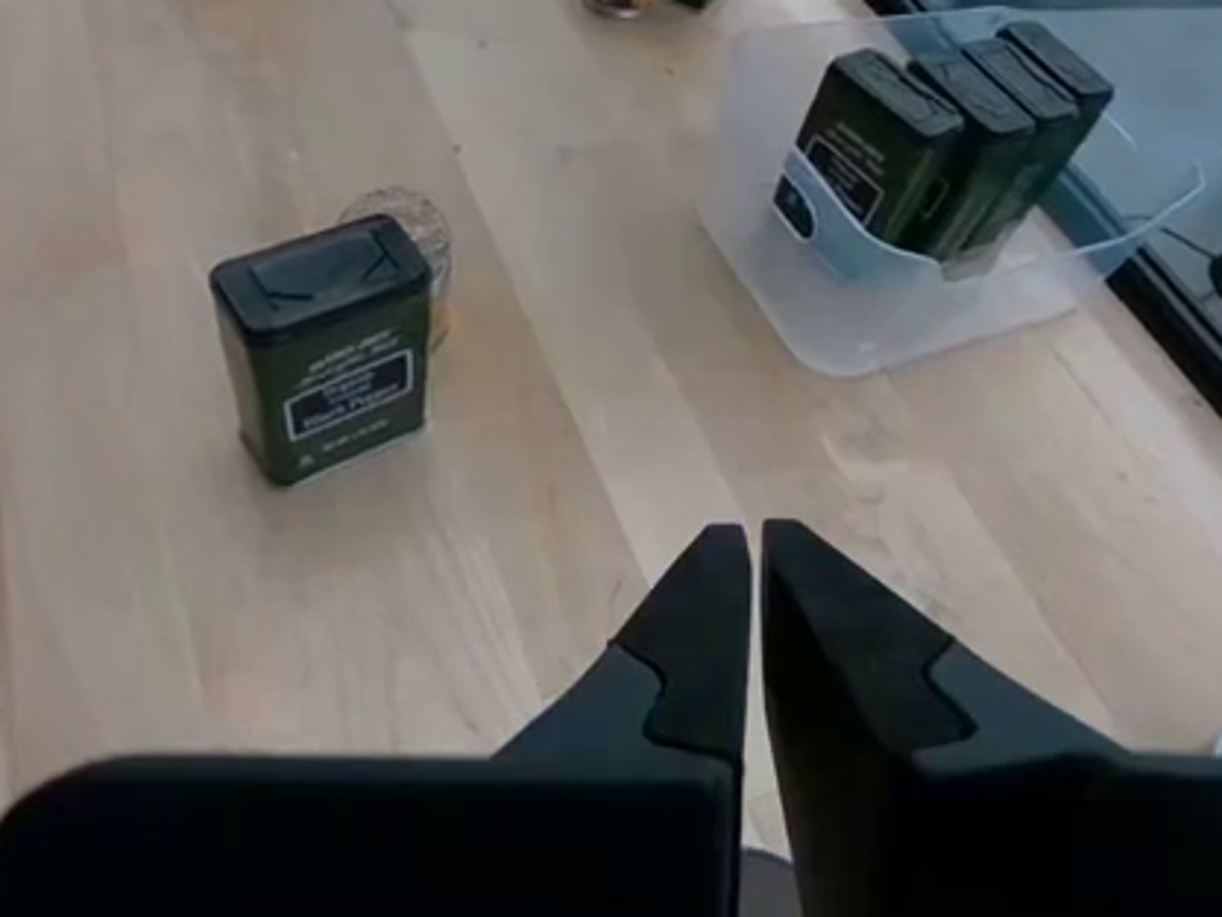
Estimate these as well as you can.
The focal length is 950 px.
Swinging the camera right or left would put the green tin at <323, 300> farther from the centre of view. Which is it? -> Right
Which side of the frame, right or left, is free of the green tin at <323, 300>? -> Right
